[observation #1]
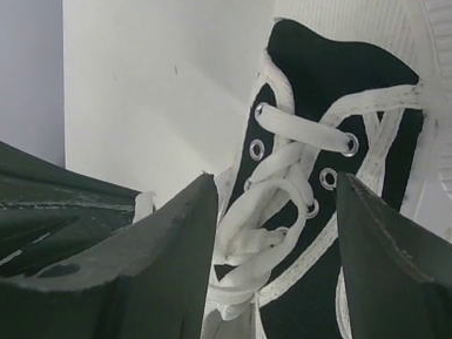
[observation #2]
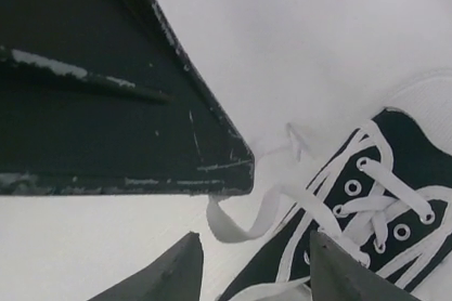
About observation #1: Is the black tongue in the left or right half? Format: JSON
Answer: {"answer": "right"}
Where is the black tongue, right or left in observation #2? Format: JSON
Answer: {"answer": "right"}
